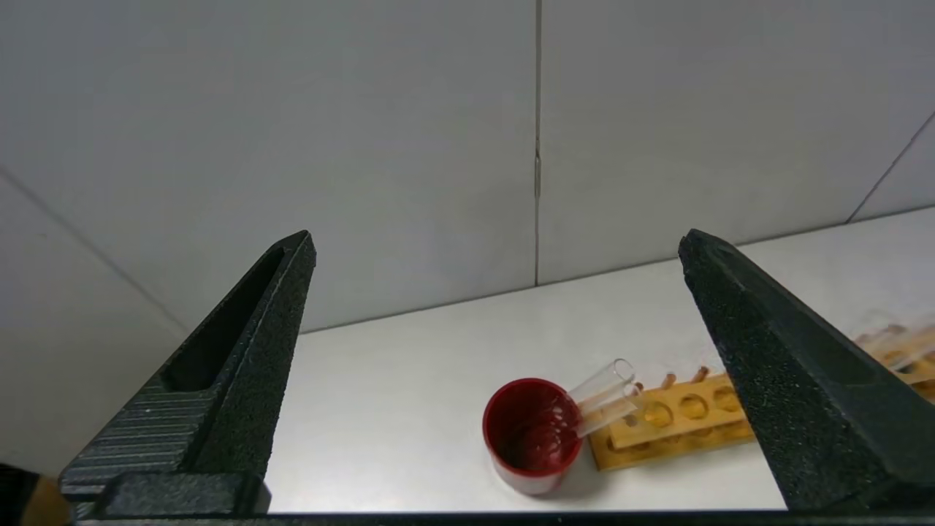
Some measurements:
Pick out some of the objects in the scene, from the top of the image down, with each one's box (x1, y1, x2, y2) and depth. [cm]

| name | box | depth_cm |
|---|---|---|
| clear test tube | [847, 309, 908, 354] | 48.5 |
| wooden test tube rack | [589, 325, 935, 471] | 37.9 |
| clear test tube | [568, 359, 643, 437] | 44.9 |
| red cup | [483, 378, 582, 495] | 45.5 |

